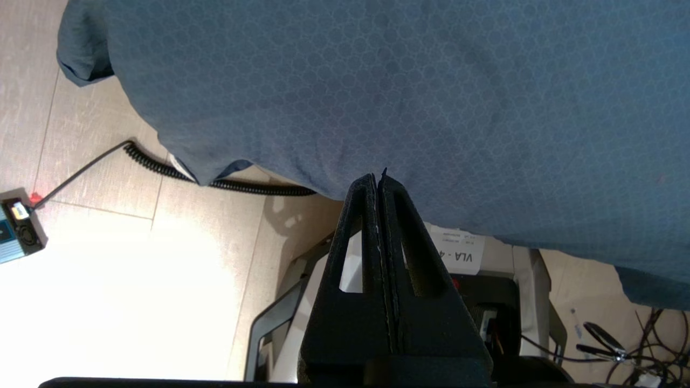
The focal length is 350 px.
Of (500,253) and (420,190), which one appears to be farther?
(500,253)

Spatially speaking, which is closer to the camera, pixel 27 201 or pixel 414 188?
pixel 414 188

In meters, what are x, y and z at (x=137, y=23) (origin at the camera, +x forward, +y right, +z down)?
(0.163, -0.095, -0.082)

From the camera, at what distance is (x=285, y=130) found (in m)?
0.201

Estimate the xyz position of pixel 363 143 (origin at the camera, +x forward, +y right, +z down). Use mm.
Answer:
(202, 11, -33)

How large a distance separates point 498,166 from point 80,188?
67.6 cm

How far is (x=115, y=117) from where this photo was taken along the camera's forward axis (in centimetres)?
60.0

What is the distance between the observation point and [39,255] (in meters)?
0.624

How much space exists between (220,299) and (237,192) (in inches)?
8.64

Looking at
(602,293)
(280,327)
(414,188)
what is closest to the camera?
(414,188)

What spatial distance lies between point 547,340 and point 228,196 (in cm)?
61.8

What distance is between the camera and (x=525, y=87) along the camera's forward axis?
0.186 metres

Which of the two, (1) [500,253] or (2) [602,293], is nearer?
(1) [500,253]

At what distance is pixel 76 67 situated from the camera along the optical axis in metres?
0.232

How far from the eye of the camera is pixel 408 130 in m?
0.195

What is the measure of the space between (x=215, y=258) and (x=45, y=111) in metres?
0.367

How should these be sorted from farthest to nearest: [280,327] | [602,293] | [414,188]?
1. [602,293]
2. [280,327]
3. [414,188]

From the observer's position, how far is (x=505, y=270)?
0.573 metres

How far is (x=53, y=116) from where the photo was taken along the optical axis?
1.902 feet

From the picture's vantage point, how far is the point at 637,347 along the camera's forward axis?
1043 mm

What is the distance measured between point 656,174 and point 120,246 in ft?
2.446

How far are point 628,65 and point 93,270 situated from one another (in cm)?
78.7

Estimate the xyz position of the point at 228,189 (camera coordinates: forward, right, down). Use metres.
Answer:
(0.664, -0.214, -0.020)
